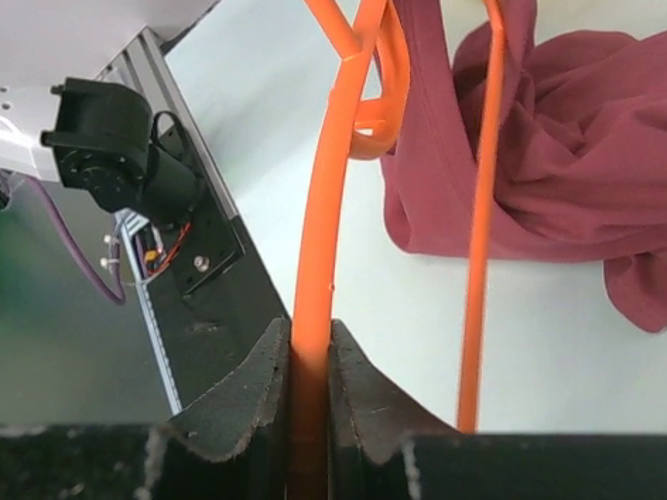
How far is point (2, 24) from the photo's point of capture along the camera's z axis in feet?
2.096

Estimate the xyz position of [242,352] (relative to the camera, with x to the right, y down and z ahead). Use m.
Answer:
(-0.074, 0.083, 0.441)

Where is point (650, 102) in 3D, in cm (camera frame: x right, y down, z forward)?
(15.2, -7.1, 27.1)

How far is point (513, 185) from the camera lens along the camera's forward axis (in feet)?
0.986

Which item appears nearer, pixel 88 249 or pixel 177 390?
pixel 177 390

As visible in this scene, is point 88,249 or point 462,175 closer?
point 462,175

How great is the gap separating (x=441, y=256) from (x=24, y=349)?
1.572 feet

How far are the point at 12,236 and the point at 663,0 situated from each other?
732 millimetres

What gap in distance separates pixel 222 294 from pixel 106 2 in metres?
0.433

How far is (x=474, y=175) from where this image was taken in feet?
0.956

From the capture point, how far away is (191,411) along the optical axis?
85mm

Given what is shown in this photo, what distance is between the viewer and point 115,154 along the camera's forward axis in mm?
422

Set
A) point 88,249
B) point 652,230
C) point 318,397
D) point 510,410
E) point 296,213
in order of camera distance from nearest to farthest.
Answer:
point 318,397 → point 652,230 → point 510,410 → point 296,213 → point 88,249

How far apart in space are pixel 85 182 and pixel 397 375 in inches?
11.29

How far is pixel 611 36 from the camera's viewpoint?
349mm

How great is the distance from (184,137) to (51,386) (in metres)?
0.289

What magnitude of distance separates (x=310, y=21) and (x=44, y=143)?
0.943 ft

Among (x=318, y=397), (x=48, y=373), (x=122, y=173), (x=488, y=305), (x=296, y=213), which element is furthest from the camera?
(x=48, y=373)

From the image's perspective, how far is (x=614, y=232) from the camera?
0.287 m

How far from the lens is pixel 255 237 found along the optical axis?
485mm

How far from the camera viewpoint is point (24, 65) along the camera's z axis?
0.683 metres

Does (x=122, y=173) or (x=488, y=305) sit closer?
(x=488, y=305)

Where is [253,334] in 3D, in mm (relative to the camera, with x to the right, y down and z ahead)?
(-65, 68, 444)
